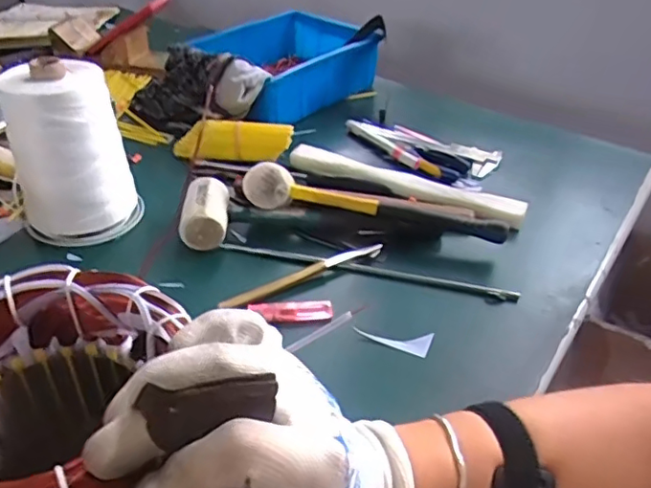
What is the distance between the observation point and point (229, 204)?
644 mm

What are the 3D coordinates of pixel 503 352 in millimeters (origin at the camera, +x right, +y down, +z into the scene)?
(162, 99, 528)

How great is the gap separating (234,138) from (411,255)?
29.4cm

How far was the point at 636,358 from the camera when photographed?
0.986 m

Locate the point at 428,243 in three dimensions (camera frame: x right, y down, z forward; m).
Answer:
(0.114, 0.000, 0.642)

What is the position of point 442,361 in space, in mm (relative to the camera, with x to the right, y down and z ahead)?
(105, 105, 518)

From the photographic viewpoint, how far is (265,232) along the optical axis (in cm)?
64.1

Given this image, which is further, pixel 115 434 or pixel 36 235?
pixel 36 235

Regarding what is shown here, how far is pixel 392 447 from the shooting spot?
28.2cm

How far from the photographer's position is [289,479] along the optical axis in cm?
20.0

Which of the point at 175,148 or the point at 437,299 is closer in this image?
the point at 437,299

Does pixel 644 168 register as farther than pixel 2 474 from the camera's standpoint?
Yes

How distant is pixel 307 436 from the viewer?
0.214m

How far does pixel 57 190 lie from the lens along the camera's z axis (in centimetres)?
59.8

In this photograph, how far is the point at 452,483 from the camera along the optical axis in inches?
11.06

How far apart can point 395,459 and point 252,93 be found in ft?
2.045

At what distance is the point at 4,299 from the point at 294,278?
328 millimetres

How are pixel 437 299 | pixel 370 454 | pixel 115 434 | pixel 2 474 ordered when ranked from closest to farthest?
pixel 115 434
pixel 370 454
pixel 2 474
pixel 437 299

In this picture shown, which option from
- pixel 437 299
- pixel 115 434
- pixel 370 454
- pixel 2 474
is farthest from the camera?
pixel 437 299

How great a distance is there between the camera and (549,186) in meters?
0.777

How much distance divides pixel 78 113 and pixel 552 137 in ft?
2.131

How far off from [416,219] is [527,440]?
36.3 cm

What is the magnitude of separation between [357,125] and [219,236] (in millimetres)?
349
